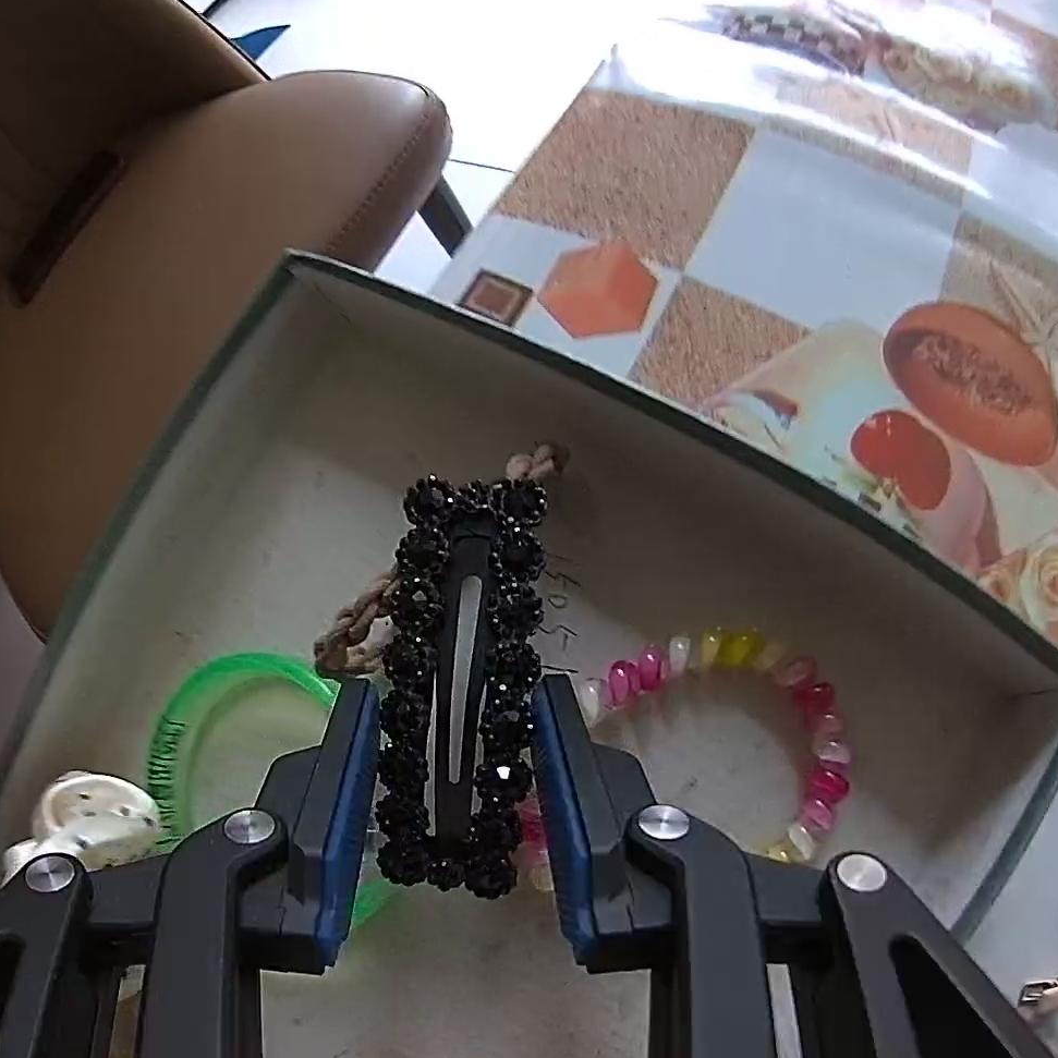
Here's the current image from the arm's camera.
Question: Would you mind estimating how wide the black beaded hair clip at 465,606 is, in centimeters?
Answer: Looks like 2.6 cm.

